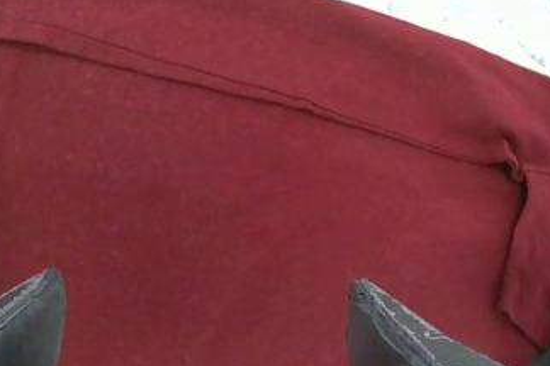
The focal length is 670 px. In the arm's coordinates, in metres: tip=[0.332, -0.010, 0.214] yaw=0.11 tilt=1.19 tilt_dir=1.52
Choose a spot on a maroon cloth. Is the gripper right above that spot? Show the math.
Maroon cloth: pixel (223, 143)
Going straight down, the gripper lands at: (78, 351)
Gap right in the picture ≈ 0.074 m
Gap up in the picture ≈ 0.120 m
Picture right, in the arm's axes = (cos(yaw), sin(yaw)) = (cos(0.11), sin(0.11)) = (0.994, 0.110)
Picture up, in the arm's axes = (-sin(yaw), cos(yaw)) = (-0.110, 0.994)
Move = gap right × picture right + gap up × picture up = 0.074 × (0.994, 0.110) + 0.120 × (-0.110, 0.994) = (0.060, 0.127) m
Goal = tip + move = (0.332, -0.010) + (0.060, 0.127) = (0.392, 0.117) m
Distance to move = √(0.060² + 0.127²) = 0.140 m
Lined up (within 0.02 m)? 0.140 ≥ 0.02, so no
